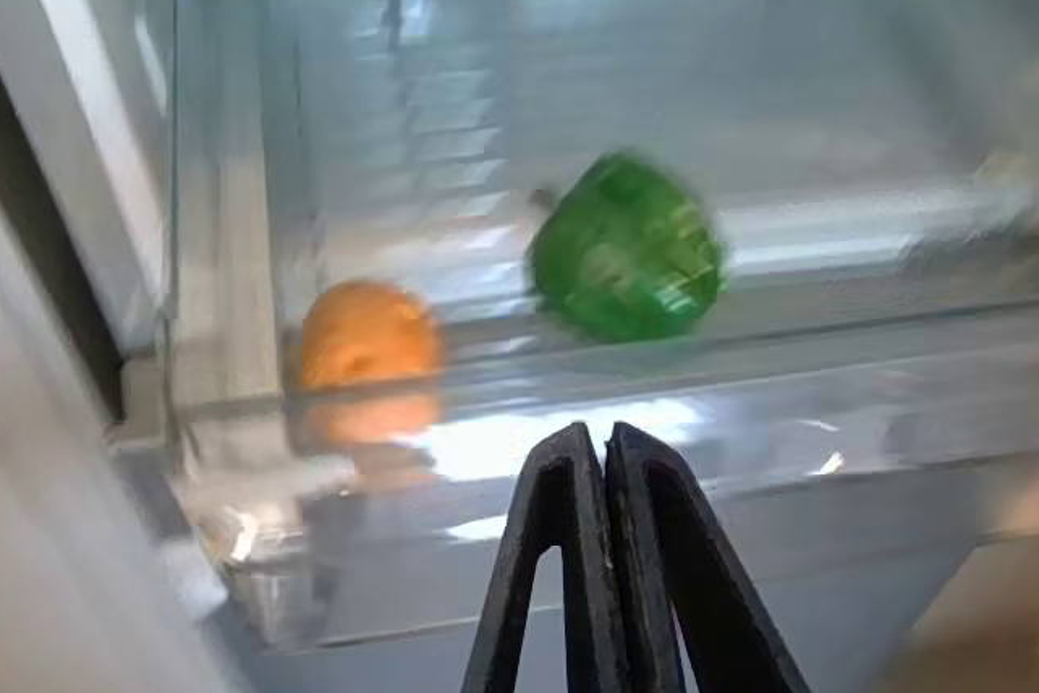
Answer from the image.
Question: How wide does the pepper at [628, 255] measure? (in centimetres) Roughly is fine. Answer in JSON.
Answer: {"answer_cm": 9}

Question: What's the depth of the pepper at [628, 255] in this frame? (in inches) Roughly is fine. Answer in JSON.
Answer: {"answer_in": 20}

